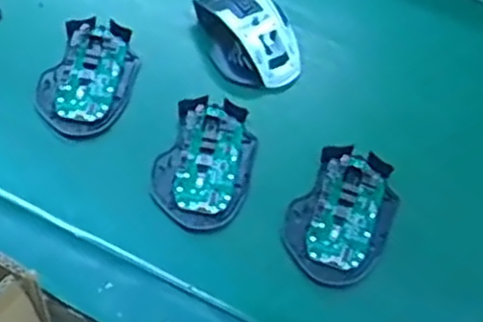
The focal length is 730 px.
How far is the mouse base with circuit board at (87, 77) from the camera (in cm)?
62.0
